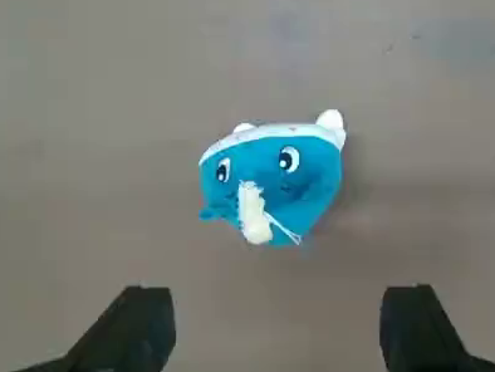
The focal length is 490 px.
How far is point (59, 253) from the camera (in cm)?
63.3
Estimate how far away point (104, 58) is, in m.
0.60
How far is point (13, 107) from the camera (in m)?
0.61
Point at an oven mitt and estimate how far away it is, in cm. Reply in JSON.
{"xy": [271, 177], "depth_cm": 42.6}
